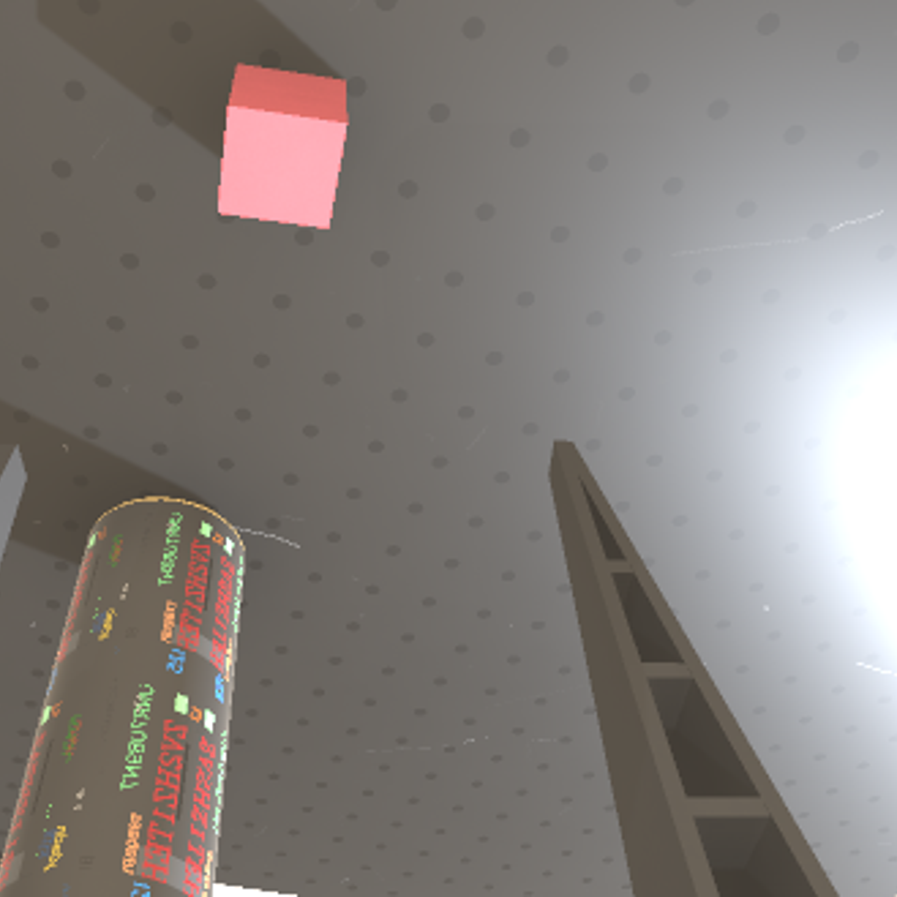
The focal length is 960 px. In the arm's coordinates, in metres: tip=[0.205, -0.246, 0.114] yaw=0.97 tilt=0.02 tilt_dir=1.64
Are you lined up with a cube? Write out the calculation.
Cube: at (282, 145)
Going straight down, the gripper lands at: (299, 188)
Gap right in the picture ≈ -0.003 m
Gap up in the picture ≈ 0.010 m
Picture right, in the arm's axes = (cos(yaw), sin(yaw)) = (cos(0.97), sin(0.97)) = (0.565, 0.825)
Picture up, in the arm's axes = (-sin(yaw), cos(yaw)) = (-0.825, 0.565)
Move = gap right × picture right + gap up × picture up = -0.003 × (0.565, 0.825) + 0.010 × (-0.825, 0.565) = (-0.010, 0.003) m
Target = tip + move = (0.205, -0.246) + (-0.010, 0.003) = (0.195, -0.243) m
Distance to move = √((-0.010)² + 0.003²) = 0.010 m
Lined up (within 0.02 m)? 0.010 < 0.02, so yes
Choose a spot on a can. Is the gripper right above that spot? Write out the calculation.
Can: at (134, 715)
Going straight down, the gripper lands at: (299, 188)
Gap right in the picture ≈ -0.046 m
Gap up in the picture ≈ -0.120 m
Picture right, in the arm's axes = (cos(yaw), sin(yaw)) = (cos(0.97), sin(0.97)) = (0.565, 0.825)
Picture up, in the arm's axes = (-sin(yaw), cos(yaw)) = (-0.825, 0.565)
Move = gap right × picture right + gap up × picture up = -0.046 × (0.565, 0.825) + (-0.120) × (-0.825, 0.565) = (0.073, -0.106) m
Target = tip + move = (0.205, -0.246) + (0.073, -0.106) = (0.278, -0.352) m
Distance to move = √(0.073² + (-0.106)²) = 0.129 m
Lined up (within 0.02 m)? 0.129 ≥ 0.02, so no
